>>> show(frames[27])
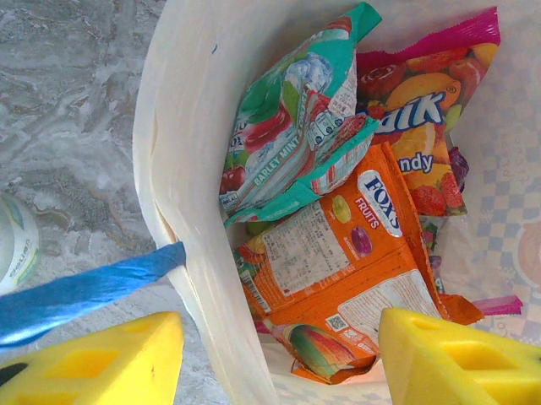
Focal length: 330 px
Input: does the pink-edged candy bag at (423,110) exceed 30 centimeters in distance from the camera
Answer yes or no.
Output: No.
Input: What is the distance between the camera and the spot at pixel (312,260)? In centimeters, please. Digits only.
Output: 22.3
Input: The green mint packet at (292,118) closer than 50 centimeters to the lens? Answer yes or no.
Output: Yes.
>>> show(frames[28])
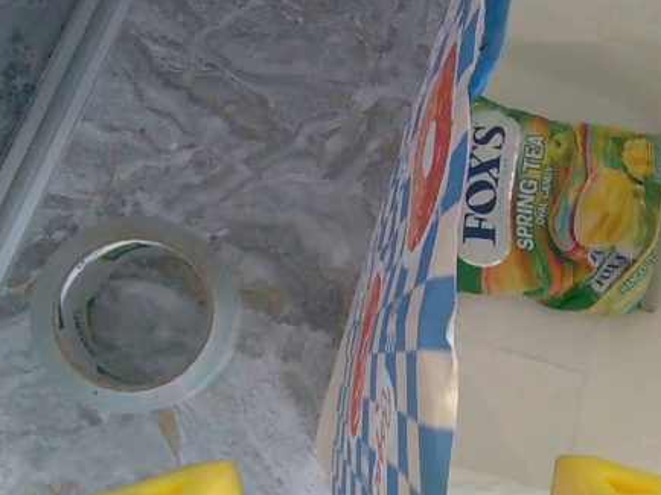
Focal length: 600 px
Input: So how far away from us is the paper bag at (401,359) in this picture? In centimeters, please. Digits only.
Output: 11.3
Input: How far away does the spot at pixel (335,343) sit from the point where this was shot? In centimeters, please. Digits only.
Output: 36.5
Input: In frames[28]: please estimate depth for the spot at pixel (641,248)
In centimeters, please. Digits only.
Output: 34.0
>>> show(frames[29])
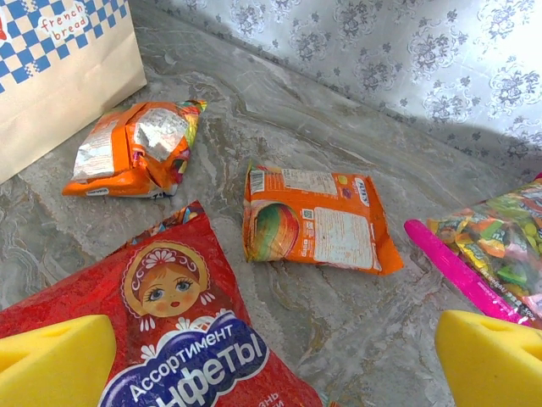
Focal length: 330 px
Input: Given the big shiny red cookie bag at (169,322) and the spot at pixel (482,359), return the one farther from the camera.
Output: big shiny red cookie bag at (169,322)
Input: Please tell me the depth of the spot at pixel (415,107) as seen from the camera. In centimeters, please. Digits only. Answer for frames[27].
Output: 21.1
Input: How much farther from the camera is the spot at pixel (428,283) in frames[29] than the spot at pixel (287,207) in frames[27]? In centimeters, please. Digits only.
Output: 13.6
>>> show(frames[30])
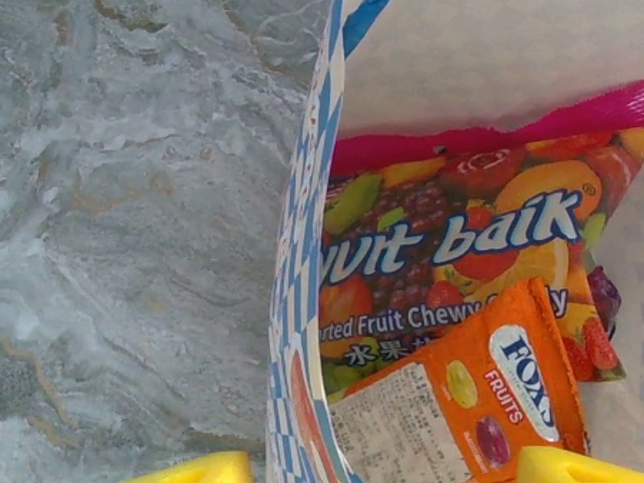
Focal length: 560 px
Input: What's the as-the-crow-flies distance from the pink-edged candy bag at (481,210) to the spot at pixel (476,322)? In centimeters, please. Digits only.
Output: 6.2
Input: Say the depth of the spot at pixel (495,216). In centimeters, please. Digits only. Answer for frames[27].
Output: 27.1
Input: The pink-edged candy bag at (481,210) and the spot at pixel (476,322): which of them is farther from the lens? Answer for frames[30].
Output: pink-edged candy bag at (481,210)
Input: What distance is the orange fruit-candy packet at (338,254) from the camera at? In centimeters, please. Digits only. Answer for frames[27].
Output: 20.9
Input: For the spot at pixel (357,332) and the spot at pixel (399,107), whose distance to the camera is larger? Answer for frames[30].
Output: spot at pixel (399,107)
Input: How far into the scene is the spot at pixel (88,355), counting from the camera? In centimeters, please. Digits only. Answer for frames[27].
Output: 7.0
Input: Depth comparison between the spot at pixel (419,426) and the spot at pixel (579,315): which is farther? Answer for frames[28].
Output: spot at pixel (579,315)
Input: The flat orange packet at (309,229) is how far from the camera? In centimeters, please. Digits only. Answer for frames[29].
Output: 32.5
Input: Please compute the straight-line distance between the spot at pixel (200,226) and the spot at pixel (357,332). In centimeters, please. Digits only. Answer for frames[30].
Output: 14.2
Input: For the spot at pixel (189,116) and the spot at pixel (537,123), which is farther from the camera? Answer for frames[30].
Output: spot at pixel (189,116)
